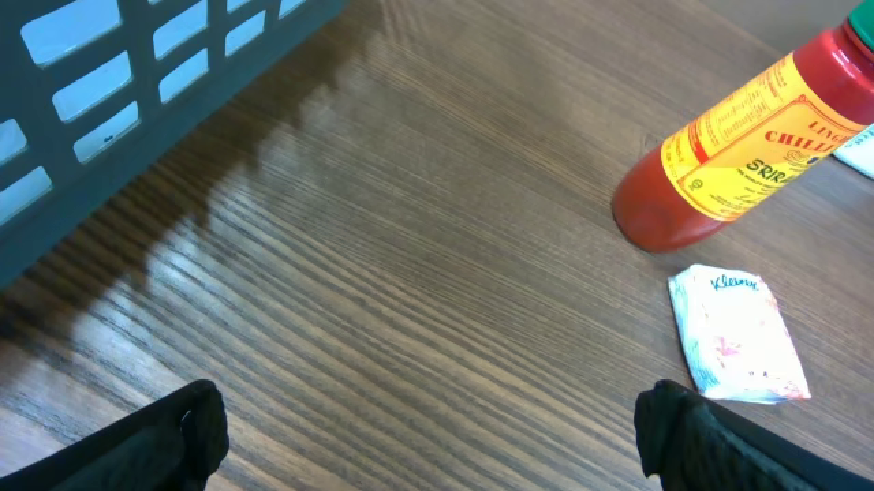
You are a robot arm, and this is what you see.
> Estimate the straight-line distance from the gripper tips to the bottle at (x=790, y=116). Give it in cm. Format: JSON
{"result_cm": 20.7}
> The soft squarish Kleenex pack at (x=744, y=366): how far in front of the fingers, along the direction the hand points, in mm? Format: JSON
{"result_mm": 110}
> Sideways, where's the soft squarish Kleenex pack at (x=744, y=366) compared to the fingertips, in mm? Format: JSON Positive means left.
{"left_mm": -162}
